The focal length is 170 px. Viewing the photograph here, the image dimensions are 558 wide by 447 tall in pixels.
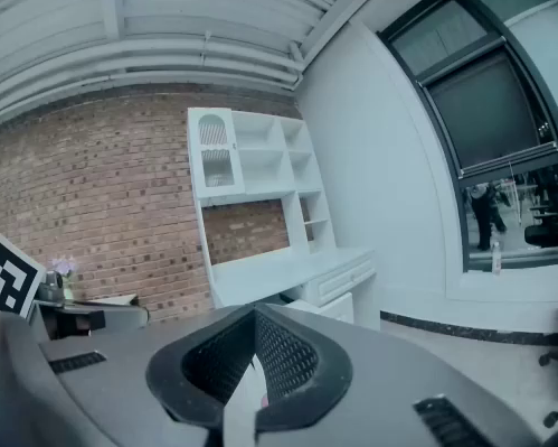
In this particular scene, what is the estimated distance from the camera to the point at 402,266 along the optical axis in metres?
1.139

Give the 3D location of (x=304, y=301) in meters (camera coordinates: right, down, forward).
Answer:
(0.128, 0.378, 0.778)

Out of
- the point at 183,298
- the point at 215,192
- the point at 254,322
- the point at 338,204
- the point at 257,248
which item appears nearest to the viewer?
the point at 254,322

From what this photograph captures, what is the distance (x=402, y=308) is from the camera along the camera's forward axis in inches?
44.92

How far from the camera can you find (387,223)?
120.5cm

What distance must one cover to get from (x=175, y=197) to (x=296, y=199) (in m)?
0.883

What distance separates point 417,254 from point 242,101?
78.56 inches

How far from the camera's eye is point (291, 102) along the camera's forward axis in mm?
1728

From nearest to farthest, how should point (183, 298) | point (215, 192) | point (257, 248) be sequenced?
point (215, 192) < point (183, 298) < point (257, 248)

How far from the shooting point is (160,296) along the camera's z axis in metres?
0.939

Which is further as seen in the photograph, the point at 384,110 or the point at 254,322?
the point at 384,110

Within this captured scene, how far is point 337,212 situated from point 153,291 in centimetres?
164.7

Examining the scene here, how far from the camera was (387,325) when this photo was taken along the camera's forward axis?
3.867 feet

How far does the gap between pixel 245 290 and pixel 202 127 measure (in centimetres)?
98.9

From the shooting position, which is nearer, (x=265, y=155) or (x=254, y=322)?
(x=254, y=322)

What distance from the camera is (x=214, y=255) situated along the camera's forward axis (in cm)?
116.2

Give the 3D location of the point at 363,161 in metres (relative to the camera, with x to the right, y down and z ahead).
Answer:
(0.704, -0.497, 1.276)

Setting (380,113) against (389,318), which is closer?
(380,113)

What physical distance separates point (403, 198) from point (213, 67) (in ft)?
6.218

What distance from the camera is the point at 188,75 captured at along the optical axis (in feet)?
3.435

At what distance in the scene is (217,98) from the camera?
1286 millimetres

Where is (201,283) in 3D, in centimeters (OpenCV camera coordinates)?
(-54.0, 43.4, 108.8)

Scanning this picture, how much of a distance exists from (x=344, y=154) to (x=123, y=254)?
6.239ft
